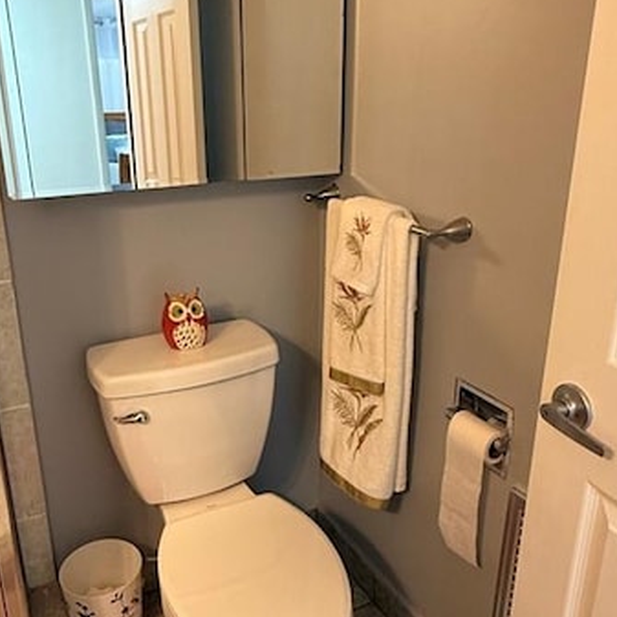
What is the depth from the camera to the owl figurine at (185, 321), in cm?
146.0
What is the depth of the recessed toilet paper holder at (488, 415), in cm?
120.9
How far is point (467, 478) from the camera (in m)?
1.233
